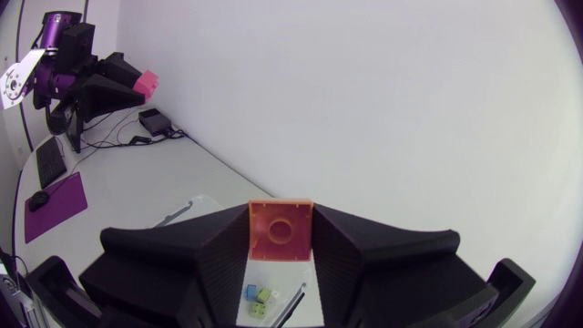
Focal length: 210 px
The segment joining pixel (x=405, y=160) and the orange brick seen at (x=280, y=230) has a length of 428 millimetres.
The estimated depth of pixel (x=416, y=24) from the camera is 295 millimetres.
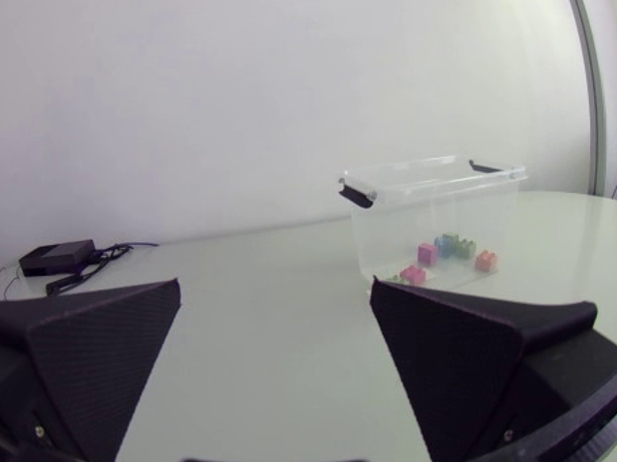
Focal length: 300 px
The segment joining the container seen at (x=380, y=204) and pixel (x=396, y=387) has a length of 210 millimetres.
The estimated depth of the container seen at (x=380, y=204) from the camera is 354 millimetres.
